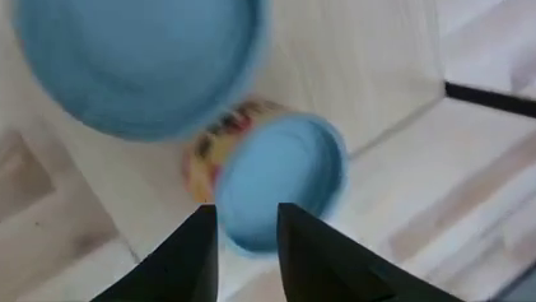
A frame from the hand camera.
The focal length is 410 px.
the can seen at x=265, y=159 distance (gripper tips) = 5.9 centimetres
